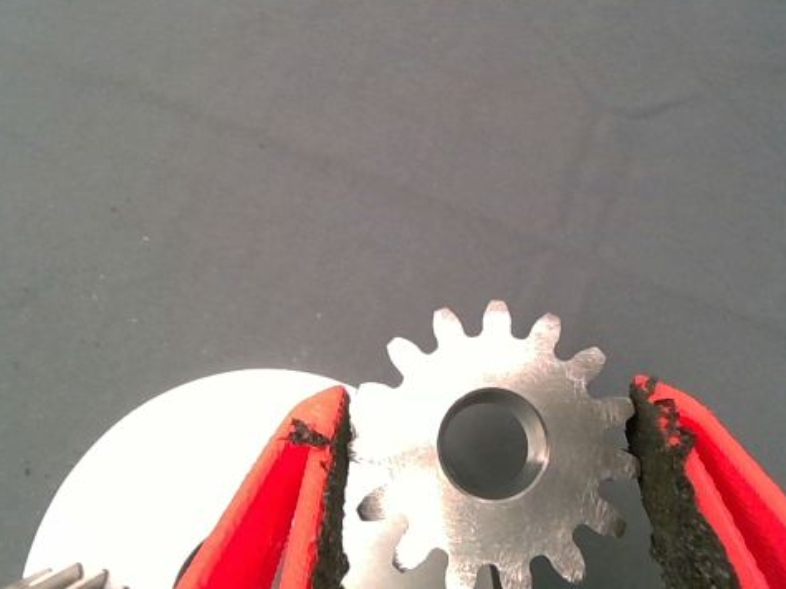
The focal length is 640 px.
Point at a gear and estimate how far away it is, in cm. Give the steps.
Pixel: (503, 530)
Edge pixels: (361, 461), (611, 445)
Size in the image = sqrt((611 - 361)^2 + (461 - 445)^2) = 251 px
Actual size ≈ 3.4 cm
Depth = focal length * actual size / size in the image = 640 * 3.4 / 251 = 8.7 cm
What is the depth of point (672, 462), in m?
0.077
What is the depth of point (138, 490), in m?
0.187
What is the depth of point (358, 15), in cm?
22.2
